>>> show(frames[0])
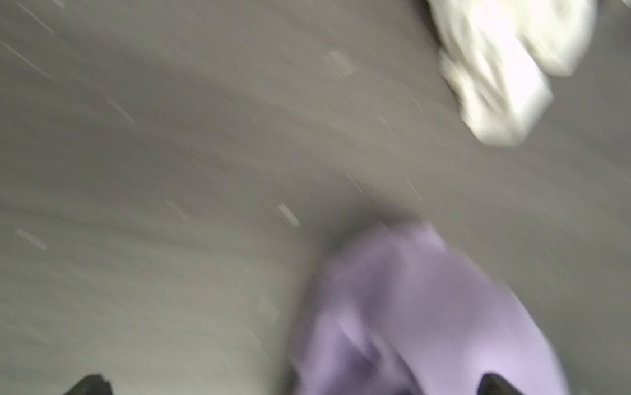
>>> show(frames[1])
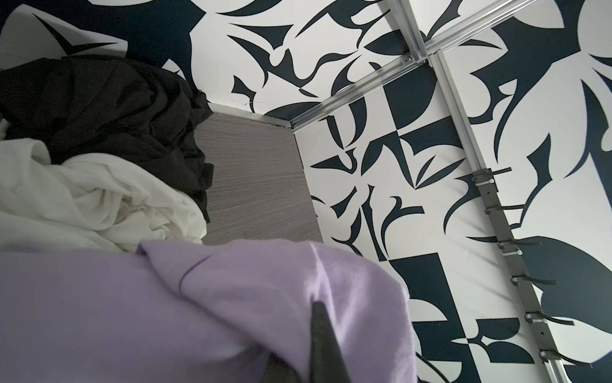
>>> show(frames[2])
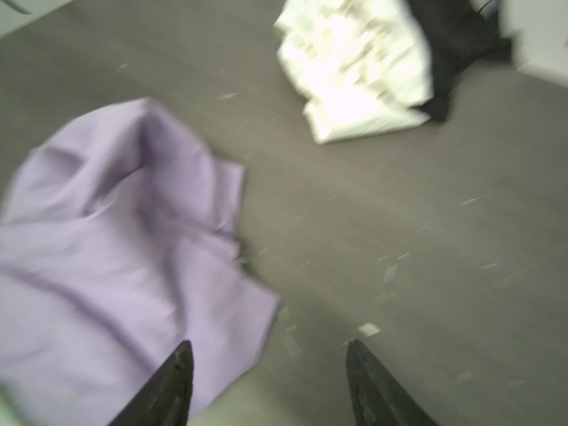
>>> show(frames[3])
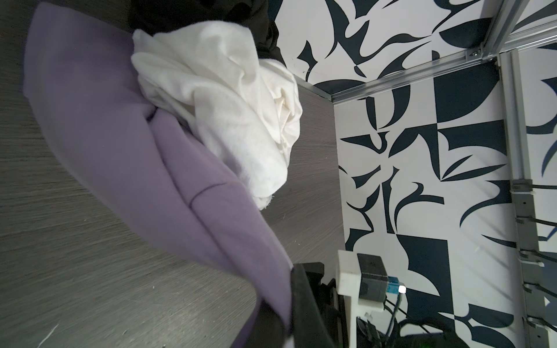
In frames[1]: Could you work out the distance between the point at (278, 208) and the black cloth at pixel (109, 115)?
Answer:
Around 41.7 cm.
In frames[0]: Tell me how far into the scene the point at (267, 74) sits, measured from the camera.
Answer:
Close to 24.5 cm.
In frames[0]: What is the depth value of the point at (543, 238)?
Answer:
About 41.3 cm from the camera.
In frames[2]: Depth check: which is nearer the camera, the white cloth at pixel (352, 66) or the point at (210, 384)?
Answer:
It looks like the point at (210, 384) is nearer.
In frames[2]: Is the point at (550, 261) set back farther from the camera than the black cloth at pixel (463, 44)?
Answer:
No
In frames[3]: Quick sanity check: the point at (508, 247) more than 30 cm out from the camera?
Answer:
Yes
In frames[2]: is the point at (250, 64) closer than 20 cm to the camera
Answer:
No
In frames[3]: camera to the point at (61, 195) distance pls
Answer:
Close to 18.3 cm.
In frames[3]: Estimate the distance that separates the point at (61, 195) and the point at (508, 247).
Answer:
It comes to 87.9 cm.
